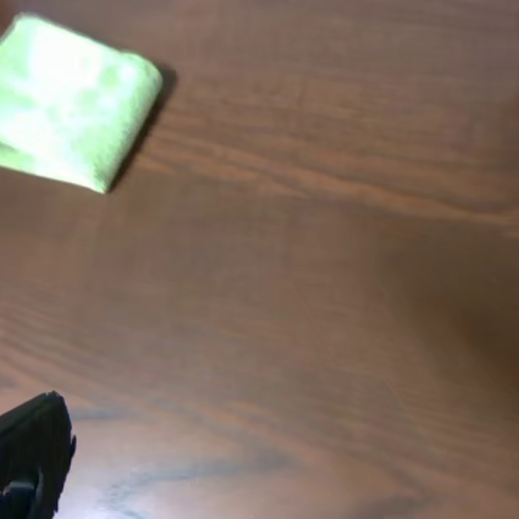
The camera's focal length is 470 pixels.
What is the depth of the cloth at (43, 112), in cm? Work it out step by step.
Actual size ≈ 11.7 cm
Opposite edges: (21, 170), (73, 34)
Size in pixels = √((73 - 21)² + (170 - 34)²) = 146 px
Distance from the camera = focal length · actual size / size in pixels = 470 · 11.7 / 146 = 37.7 cm
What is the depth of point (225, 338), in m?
0.315
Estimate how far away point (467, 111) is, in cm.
36.9
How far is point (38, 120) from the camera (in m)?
0.351
